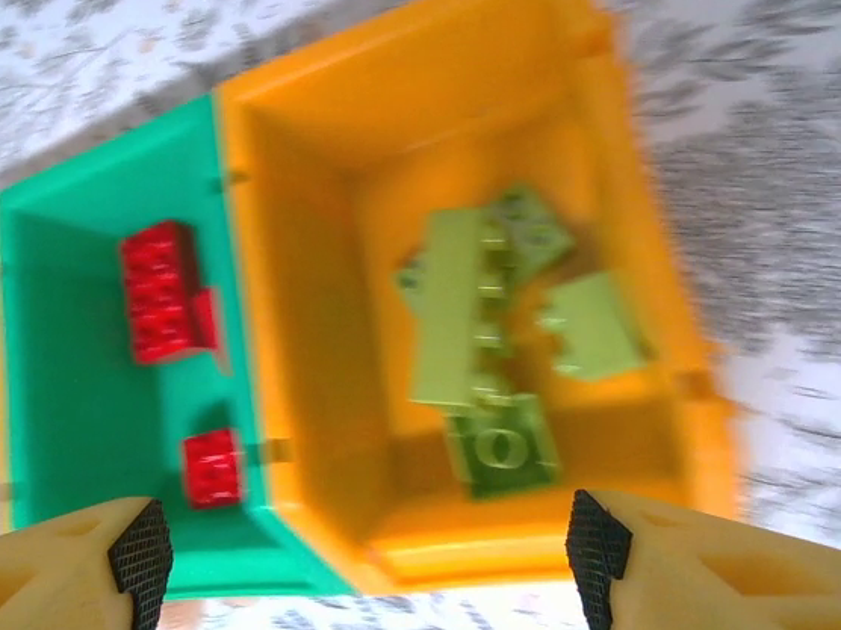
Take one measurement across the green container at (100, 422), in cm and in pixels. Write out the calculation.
Physical span ≈ 18.1 cm
Edges: (69, 162), (192, 595)
Span in the image = √((192 - 69)² + (595 - 162)²) = 450 px
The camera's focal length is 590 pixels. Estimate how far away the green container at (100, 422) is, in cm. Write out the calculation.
Depth = focal length × physical span / span in the image = 590 × 18.1 / 450 = 23.7 cm
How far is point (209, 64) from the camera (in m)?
0.309
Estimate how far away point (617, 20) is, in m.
0.222
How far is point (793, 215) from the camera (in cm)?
19.2
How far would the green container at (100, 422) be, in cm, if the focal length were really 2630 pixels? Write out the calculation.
Depth = focal length × physical span / span in the image = 2630 × 18.1 / 450 = 105.8 cm
